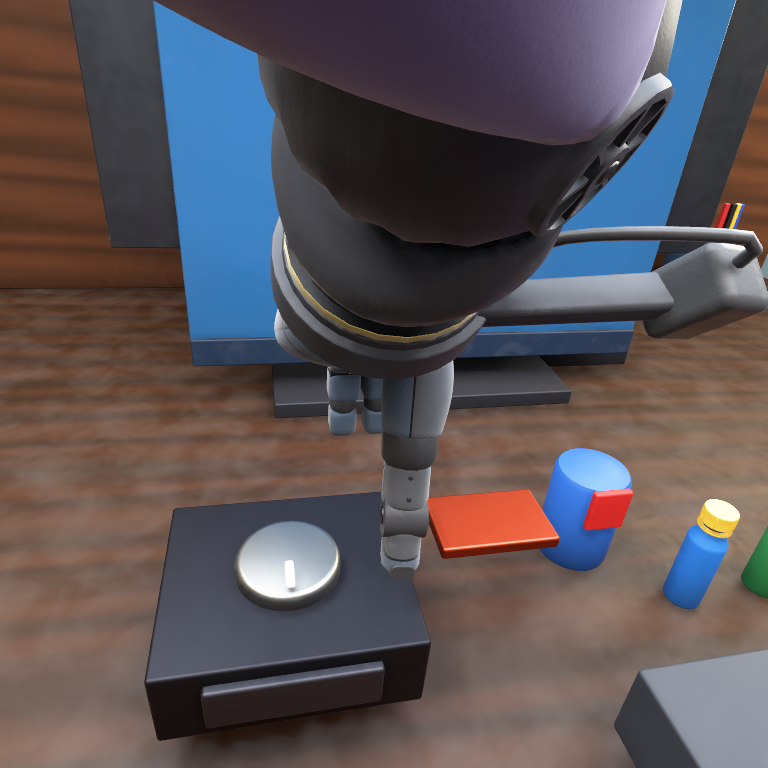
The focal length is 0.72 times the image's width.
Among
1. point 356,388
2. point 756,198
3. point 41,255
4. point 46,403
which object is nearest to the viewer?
point 356,388

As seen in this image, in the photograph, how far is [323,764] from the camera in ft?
1.002

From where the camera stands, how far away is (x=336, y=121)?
0.271 ft

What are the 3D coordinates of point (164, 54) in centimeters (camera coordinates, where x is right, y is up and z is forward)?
(-17.2, 25.8, 44.1)

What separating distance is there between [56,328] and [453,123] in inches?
31.78

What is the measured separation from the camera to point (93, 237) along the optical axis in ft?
2.722

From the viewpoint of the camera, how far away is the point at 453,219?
92mm

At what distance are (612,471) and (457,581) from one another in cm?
14.1

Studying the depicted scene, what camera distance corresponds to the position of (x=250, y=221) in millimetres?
517

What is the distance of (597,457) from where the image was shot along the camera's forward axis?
1.401 ft

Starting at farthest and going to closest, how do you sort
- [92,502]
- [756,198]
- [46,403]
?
[756,198] > [46,403] > [92,502]

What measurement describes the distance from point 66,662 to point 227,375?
366 millimetres

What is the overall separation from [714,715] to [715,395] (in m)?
0.529

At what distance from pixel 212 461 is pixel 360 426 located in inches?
6.03

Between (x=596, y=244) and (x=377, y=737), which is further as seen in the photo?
(x=596, y=244)

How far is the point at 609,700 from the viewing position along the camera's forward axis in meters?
0.348

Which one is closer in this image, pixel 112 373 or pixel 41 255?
pixel 112 373

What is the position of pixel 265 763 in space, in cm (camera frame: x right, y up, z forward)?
(-6.4, -20.5, 30.4)

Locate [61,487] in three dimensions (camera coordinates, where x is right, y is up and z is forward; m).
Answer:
(-0.274, -0.088, 0.479)

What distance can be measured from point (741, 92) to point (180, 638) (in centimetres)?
67.0

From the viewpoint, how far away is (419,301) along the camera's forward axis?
0.121 metres

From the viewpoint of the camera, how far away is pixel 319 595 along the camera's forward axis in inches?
12.02

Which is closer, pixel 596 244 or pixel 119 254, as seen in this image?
pixel 596 244
